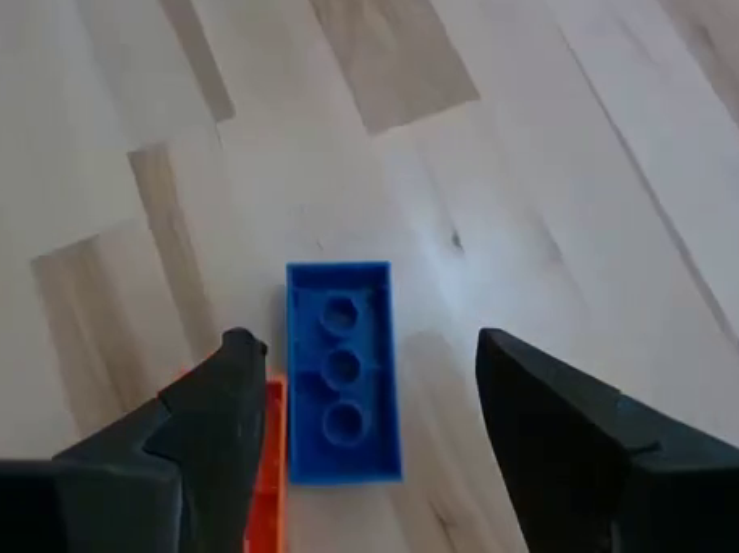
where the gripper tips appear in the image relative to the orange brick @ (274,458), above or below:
Above
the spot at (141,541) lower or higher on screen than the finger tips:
Lower
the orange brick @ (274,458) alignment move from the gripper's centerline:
Left 2.3 cm, down 5.2 cm
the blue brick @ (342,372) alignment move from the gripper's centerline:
Left 0.3 cm, down 3.1 cm
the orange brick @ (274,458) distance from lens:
15.4 cm
